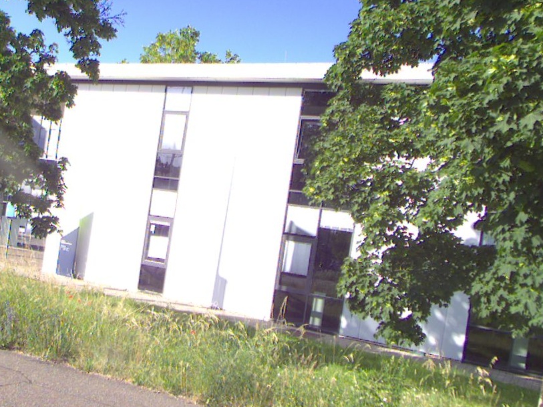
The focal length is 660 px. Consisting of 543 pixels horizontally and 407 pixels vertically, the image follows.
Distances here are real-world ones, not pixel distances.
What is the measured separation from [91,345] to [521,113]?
16.1 feet

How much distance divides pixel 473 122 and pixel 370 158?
4524mm

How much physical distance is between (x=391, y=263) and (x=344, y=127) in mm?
2665

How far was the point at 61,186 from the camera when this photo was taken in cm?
1494

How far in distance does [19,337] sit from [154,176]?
17440 mm

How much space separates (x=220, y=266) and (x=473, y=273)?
14.4 metres

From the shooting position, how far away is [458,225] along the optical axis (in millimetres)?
9223

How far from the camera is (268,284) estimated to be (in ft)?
73.7

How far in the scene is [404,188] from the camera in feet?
30.0

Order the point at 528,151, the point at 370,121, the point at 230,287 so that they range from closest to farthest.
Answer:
the point at 528,151 < the point at 370,121 < the point at 230,287

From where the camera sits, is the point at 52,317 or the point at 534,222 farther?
the point at 52,317

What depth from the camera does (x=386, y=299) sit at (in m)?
9.15

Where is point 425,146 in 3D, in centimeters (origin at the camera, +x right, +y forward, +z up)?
(212, 993, 76)

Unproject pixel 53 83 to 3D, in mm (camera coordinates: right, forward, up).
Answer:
(-4130, 12159, 2211)

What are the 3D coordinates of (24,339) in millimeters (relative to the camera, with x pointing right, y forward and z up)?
(-2955, 7465, -1573)

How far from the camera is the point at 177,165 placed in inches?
1163

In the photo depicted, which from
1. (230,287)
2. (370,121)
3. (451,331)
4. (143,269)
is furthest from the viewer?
(143,269)

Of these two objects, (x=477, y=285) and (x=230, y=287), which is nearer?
(x=477, y=285)

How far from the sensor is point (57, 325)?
27.0 ft

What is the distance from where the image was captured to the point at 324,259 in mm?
28954

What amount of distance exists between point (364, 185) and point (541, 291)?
3.20m

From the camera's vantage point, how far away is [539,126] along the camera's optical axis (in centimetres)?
543

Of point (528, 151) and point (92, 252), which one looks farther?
point (92, 252)
